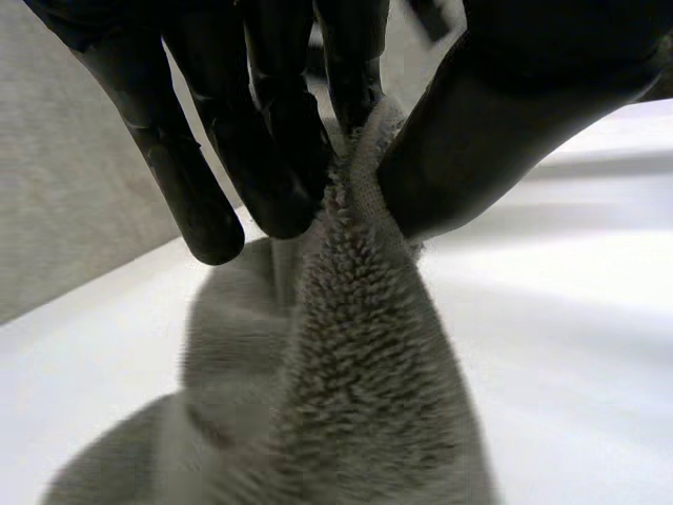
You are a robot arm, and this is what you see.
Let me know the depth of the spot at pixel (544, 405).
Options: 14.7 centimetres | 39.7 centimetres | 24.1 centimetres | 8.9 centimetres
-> 24.1 centimetres
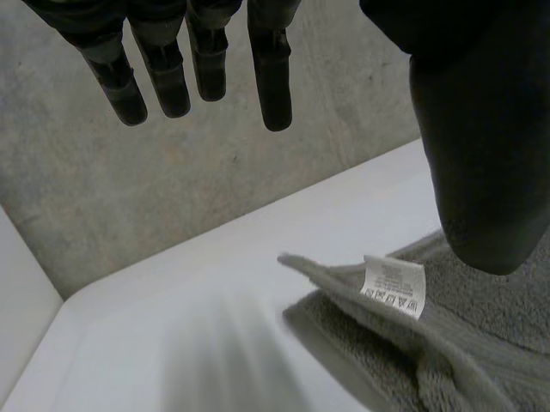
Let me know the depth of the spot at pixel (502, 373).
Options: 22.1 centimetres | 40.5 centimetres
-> 22.1 centimetres
